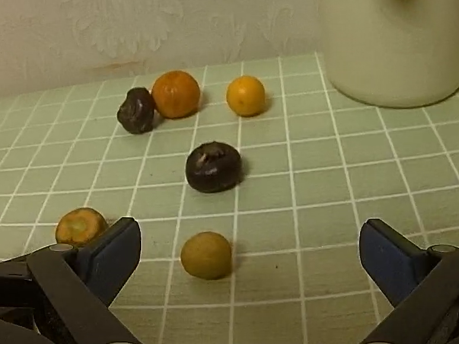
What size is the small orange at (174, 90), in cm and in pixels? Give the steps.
Physical span ≈ 4.2 cm
Edges: (168, 71), (184, 116)
Span in the image = √((184 − 168)² + (116 − 71)²) = 48 px
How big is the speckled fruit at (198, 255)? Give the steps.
Physical span ≈ 2.9 cm
Edges: (180, 255), (231, 255)
Span in the image = 231 − 180 = 51 px
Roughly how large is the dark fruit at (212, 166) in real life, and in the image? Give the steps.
Physical span ≈ 3.8 cm
Edges: (185, 166), (241, 166)
Span in the image = 241 − 185 = 56 px
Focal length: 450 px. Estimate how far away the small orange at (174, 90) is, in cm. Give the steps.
Distance from the camera = focal length × physical span / span in the image = 450 × 4.2 / 48 = 39.4 cm
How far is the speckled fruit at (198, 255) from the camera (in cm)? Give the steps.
Distance from the camera = focal length × physical span / span in the image = 450 × 2.9 / 51 = 25.6 cm
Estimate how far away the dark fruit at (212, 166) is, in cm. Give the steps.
Distance from the camera = focal length × physical span / span in the image = 450 × 3.8 / 56 = 30.5 cm
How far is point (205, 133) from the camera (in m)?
0.366
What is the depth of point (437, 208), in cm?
26.2
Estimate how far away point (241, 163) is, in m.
0.307
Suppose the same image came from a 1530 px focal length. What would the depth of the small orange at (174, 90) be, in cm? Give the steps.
Distance from the camera = focal length × physical span / span in the image = 1530 × 4.2 / 48 = 133.9 cm
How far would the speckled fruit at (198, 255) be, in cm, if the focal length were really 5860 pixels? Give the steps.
Distance from the camera = focal length × physical span / span in the image = 5860 × 2.9 / 51 = 333.2 cm
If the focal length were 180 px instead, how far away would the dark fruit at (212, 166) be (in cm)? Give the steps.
Distance from the camera = focal length × physical span / span in the image = 180 × 3.8 / 56 = 12.2 cm
